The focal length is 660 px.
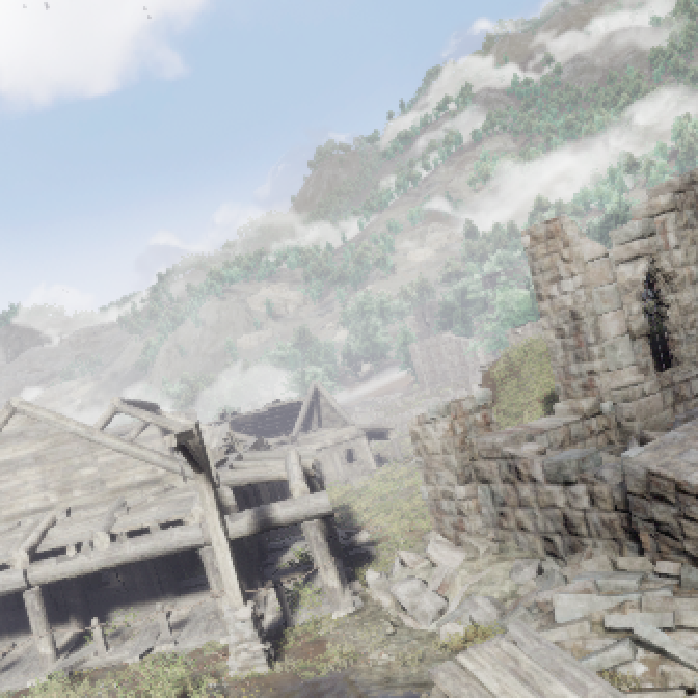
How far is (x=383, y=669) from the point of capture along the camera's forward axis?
10649mm

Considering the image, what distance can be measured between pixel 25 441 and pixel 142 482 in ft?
10.7

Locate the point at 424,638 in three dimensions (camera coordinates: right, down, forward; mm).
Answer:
(1340, 5287, 11625)

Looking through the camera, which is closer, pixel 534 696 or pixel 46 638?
pixel 534 696

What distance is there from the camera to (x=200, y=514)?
46.8 ft

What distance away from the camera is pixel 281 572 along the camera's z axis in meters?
16.8

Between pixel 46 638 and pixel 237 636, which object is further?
pixel 46 638

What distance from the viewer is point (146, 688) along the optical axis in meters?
10.8

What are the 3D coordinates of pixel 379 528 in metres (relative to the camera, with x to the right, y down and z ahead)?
(0.83, 5.46, 19.46)

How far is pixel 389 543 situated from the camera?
57.8 feet

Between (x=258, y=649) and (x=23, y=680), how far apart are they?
6059 mm

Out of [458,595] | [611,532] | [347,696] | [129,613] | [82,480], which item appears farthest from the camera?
[82,480]

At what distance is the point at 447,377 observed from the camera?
79.4 meters

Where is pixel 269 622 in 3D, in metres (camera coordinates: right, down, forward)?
(-1.77, 6.08, 13.80)

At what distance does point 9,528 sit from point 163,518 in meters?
4.48

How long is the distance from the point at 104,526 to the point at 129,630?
2.58 m

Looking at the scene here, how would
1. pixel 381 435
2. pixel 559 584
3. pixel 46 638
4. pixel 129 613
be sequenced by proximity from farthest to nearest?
1. pixel 381 435
2. pixel 129 613
3. pixel 46 638
4. pixel 559 584

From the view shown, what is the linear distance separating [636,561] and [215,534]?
6970 mm

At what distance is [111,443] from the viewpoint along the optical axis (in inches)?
640

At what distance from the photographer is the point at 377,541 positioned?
60.0 feet

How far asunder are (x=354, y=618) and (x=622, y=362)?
28.0 feet

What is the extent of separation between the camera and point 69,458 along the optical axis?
53.2ft
